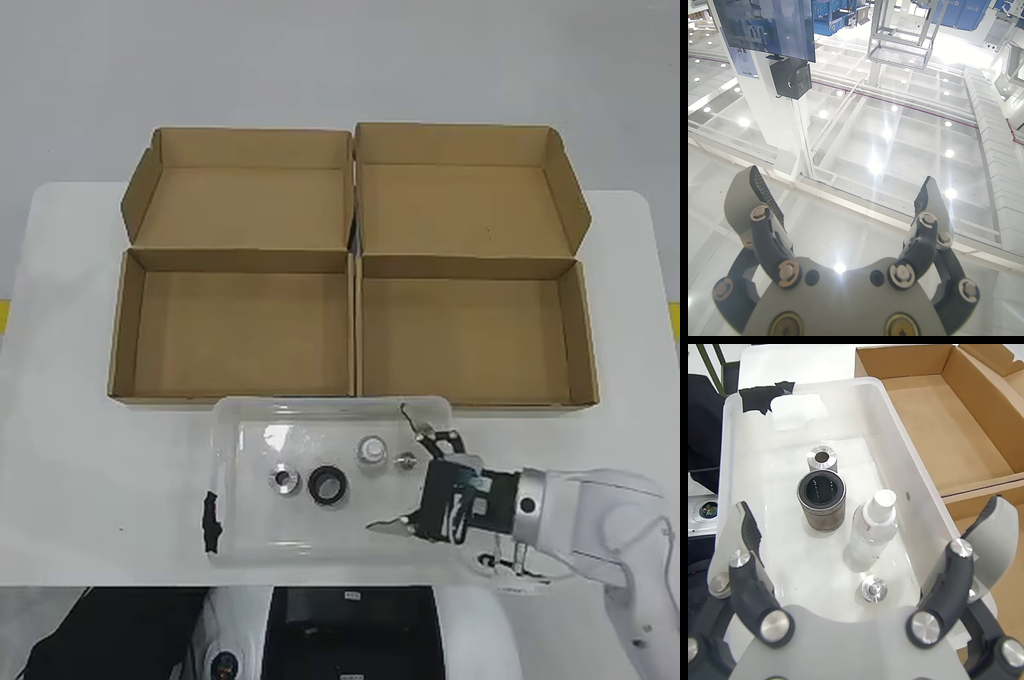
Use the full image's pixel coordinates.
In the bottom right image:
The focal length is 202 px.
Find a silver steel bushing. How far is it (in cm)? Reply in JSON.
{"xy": [823, 458], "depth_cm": 25.9}
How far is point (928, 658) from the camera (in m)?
0.051
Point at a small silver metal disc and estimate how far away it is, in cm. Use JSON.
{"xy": [875, 590], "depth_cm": 23.0}
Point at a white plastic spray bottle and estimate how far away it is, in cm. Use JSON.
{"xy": [875, 526], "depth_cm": 15.3}
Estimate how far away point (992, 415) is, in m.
0.343
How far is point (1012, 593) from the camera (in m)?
0.231
